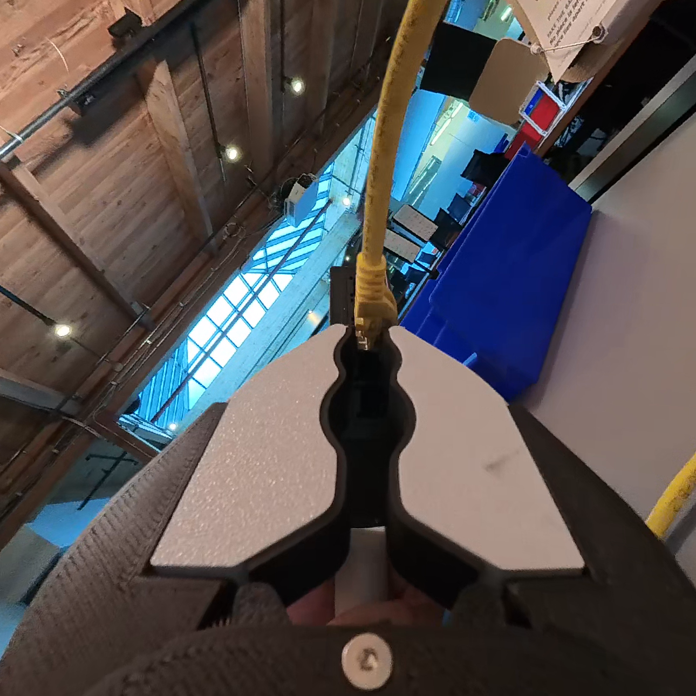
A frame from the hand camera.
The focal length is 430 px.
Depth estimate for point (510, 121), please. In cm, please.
193.7 cm
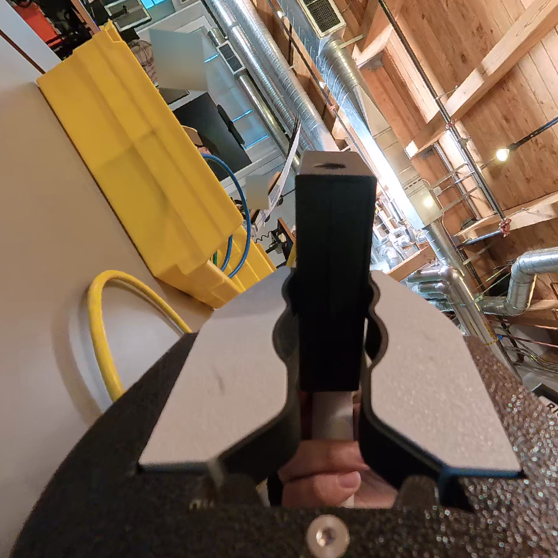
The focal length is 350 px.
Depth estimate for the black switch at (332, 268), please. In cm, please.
11.1 cm
